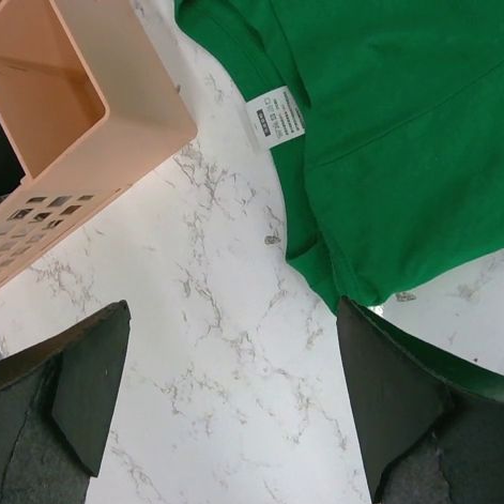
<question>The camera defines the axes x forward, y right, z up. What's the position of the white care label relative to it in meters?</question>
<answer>(0.249, 0.024, 0.083)</answer>
